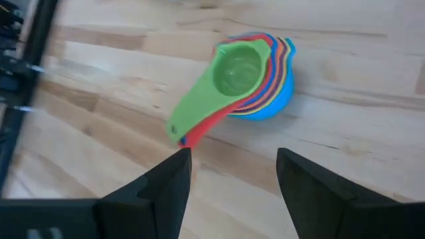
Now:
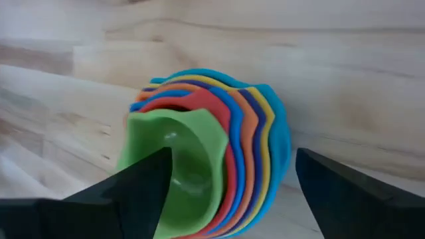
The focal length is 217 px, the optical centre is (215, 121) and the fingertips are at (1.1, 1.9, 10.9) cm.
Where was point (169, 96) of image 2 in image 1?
[245, 36]
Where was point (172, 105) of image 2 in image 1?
[245, 39]
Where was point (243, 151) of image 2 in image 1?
[279, 60]
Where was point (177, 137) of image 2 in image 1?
[241, 59]
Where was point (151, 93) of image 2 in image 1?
[231, 38]
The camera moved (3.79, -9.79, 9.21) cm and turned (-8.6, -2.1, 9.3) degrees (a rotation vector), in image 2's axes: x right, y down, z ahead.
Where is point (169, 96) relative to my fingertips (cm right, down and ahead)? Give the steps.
Same point in image 1: (245, 36)
Lens distortion: small
Corrected for the turn = (245, 36) rotated by (8.6, 2.1, -9.3) degrees = (238, -10)
Disparity in y = -10 - 96 = -106 px
Pixels from centre = -10 - 121 = -131 px
Depth = (focal length * move down - pixels from centre * move ahead) / disparity = (217 * (-9.79) - (-131) * 9.21) / (-106) = (-2124.43 - (-1206.51)) / (-106) = -917.92 / (-106) = 8.7 cm
Right of the camera = (x - centre x) * depth / focal length = (169 - 215) * 8.7 / 217 = -1.8 cm
Down from the camera = (y - centre y) * depth / focal length = (96 - 121) * 8.7 / 217 = -1.0 cm
Offset = (right, down, depth) - fingertips = (-1.8, -1.0, 8.7) - (1.1, 1.9, 10.9) = (-2.9, -2.9, -2.2) cm
Would closing now pinch that exact spot? no
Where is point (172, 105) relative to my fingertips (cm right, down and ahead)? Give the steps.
Same point in image 1: (245, 39)
Lens distortion: small
Corrected for the turn = (245, 39) rotated by (8.6, 2.1, -9.3) degrees = (238, -6)
Disparity in y = -6 - 105 = -111 px
Pixels from centre = -6 - 121 = -127 px
Depth = (focal length * move down - pixels from centre * move ahead) / disparity = (217 * (-9.79) - (-127) * 9.21) / (-111) = (-2124.43 - (-1169.67)) / (-111) = -954.76 / (-111) = 8.6 cm
Right of the camera = (x - centre x) * depth / focal length = (172 - 215) * 8.6 / 217 = -1.7 cm
Down from the camera = (y - centre y) * depth / focal length = (105 - 121) * 8.6 / 217 = -0.6 cm
Offset = (right, down, depth) - fingertips = (-1.7, -0.6, 8.6) - (1.1, 1.9, 10.9) = (-2.8, -2.5, -2.3) cm
Would closing now pinch that exact spot? no
